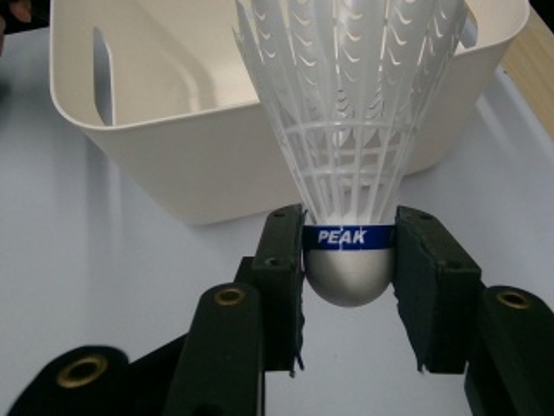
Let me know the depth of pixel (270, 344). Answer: 7.5 centimeters
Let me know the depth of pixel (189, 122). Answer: 18.6 centimeters
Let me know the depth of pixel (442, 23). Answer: 7.7 centimeters
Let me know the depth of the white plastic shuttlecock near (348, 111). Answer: 8.1 centimeters
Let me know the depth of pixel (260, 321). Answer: 6.3 centimeters
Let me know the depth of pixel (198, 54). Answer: 36.9 centimeters
